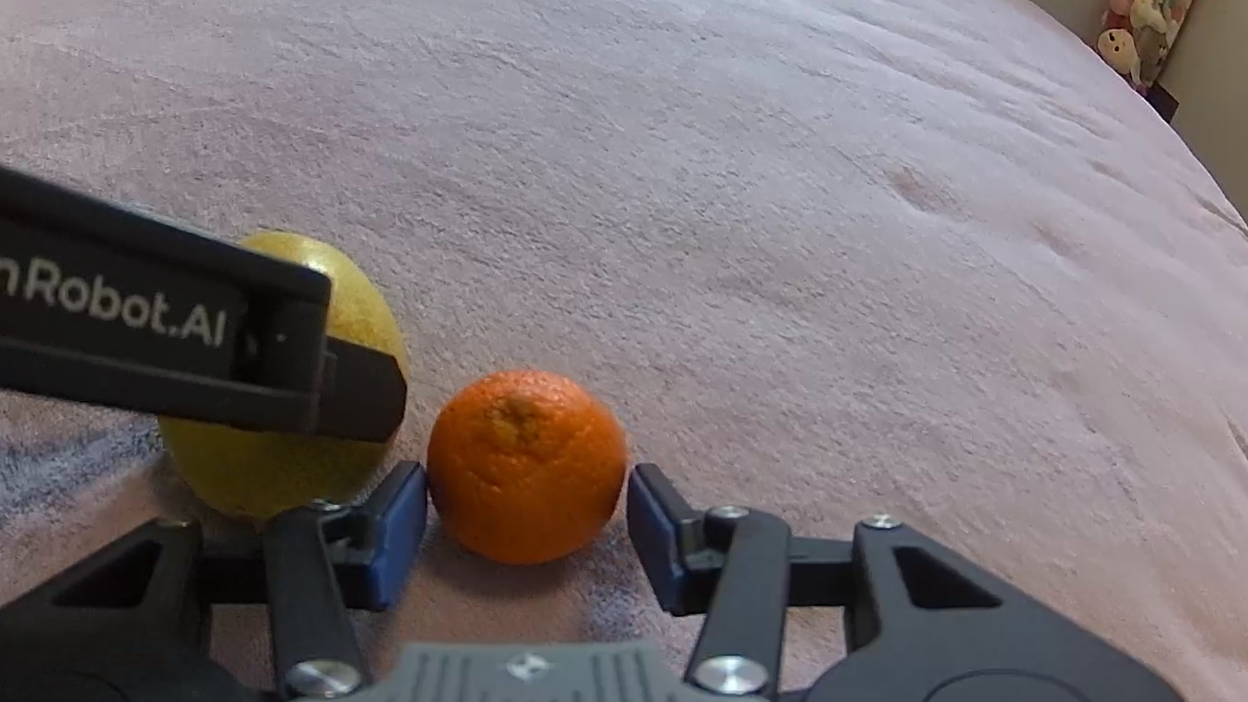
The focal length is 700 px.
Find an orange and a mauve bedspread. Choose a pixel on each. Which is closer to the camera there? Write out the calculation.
Orange: at (526, 457), depth: about 12.6 cm
Mauve bedspread: at (696, 147), depth: about 30.6 cm
Comparison: 12.6 < 30.6
Closer to the camera: orange
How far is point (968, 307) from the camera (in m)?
0.250
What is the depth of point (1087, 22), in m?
1.527
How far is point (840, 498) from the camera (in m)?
0.178
